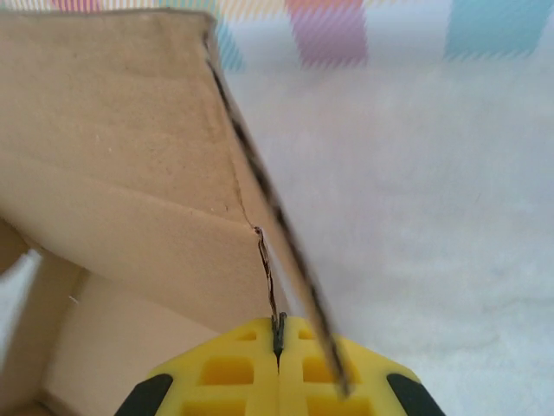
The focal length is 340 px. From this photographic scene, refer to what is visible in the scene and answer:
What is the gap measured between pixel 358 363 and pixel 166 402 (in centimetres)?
3.6

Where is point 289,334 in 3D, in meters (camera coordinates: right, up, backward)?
(0.004, -0.029, -0.078)

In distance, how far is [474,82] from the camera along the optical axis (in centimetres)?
37.0

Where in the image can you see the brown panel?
(112, 156)

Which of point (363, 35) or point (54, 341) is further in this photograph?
point (363, 35)

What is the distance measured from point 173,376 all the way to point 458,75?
43.1 cm

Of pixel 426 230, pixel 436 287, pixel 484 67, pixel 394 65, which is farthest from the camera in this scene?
pixel 394 65

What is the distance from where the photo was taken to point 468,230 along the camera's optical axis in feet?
1.00

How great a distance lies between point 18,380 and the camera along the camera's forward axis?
1.049 feet

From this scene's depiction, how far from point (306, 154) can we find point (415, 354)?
0.23m

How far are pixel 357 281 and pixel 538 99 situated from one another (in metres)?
0.26

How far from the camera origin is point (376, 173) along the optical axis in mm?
358

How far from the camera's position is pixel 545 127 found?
32.4 cm

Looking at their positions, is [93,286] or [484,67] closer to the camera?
[93,286]

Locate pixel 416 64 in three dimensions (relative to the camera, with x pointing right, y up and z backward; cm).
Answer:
(17.3, 17.3, -40.5)

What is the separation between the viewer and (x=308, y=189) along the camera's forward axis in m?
0.38

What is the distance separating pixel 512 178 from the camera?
1.025 ft

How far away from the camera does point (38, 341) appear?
12.98 inches
